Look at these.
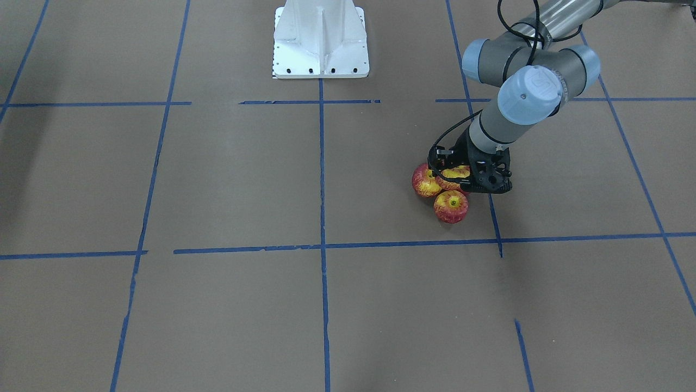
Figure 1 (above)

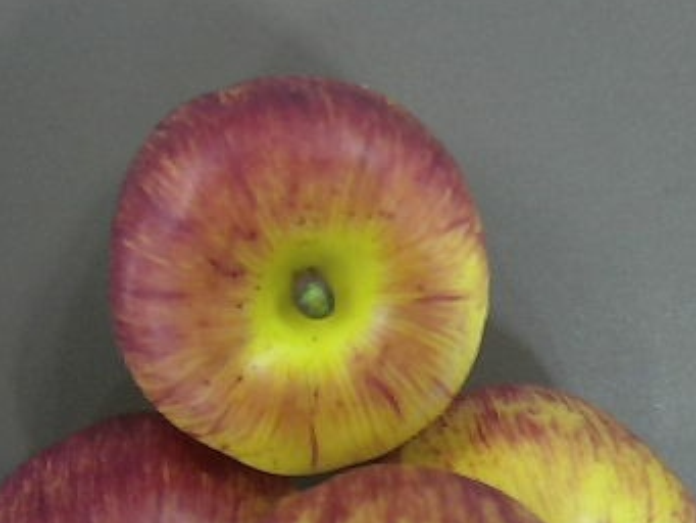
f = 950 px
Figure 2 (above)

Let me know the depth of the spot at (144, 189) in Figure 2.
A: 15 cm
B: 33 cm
A
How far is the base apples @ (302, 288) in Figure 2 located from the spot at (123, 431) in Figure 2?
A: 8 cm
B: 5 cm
B
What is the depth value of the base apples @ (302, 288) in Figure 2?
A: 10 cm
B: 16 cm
B
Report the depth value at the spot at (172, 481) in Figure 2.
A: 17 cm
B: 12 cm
A
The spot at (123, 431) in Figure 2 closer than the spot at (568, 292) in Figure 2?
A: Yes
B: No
A
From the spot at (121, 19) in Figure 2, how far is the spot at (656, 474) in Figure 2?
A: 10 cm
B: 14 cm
B
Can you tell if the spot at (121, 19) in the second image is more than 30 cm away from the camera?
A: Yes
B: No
B
